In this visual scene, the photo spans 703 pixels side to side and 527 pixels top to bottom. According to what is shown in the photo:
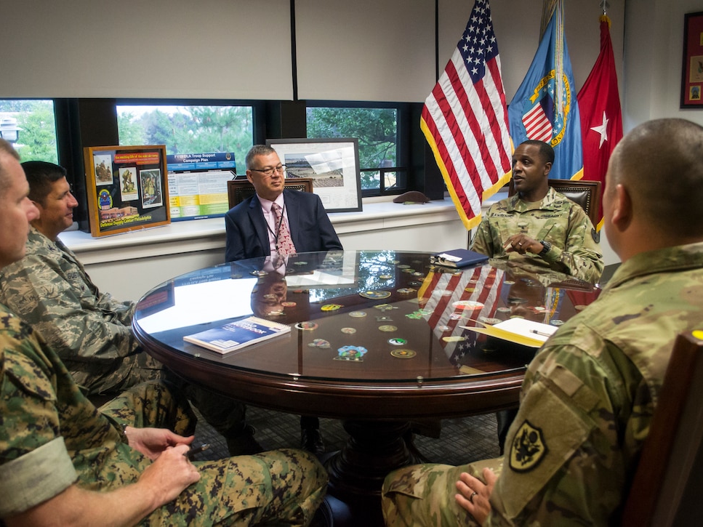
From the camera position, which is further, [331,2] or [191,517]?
[331,2]

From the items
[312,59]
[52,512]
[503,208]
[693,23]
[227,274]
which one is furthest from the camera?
[693,23]

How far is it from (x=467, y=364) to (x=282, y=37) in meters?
3.00

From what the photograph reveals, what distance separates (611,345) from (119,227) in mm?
2866

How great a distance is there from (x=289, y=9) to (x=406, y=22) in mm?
973

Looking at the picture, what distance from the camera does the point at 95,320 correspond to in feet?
6.61

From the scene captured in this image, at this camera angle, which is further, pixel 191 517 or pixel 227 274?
pixel 227 274

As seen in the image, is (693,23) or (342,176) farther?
(693,23)

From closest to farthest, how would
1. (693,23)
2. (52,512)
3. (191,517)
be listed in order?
(52,512) < (191,517) < (693,23)

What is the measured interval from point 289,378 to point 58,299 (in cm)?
96

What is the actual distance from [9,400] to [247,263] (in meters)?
1.86

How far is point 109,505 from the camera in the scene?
107cm

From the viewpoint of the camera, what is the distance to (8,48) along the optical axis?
9.79 feet

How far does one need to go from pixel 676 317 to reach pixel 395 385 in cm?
64

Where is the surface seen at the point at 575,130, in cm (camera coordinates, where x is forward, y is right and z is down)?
(459, 165, -98)

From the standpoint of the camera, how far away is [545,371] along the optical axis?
90cm

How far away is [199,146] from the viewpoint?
389 centimetres

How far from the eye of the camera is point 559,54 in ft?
14.8

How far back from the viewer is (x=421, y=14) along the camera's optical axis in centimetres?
450

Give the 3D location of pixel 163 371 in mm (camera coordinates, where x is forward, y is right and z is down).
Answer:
(2124, -653, 376)

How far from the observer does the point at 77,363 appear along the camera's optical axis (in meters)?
1.98

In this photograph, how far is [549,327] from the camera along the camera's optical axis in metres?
1.71

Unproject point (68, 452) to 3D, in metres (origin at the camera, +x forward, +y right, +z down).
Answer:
(1.17, -0.54, 0.36)
